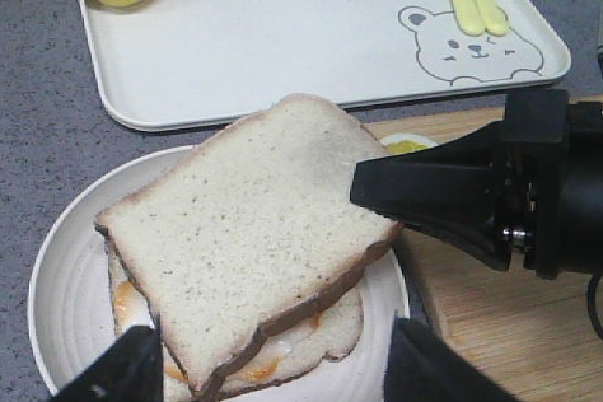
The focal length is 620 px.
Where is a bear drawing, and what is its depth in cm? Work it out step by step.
Pixel: (453, 56)
Edge pixels: (415, 37), (540, 74)
Size in pixels = √((540 − 415)² + (74 − 37)²) = 130 px
Physical size ≈ 10.4 cm
Depth = focal length × physical size ÷ size in pixels = 620 × 10.4 ÷ 130 = 49.6 cm
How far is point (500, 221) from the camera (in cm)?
25.1
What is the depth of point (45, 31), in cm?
45.6
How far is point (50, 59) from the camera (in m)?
0.441
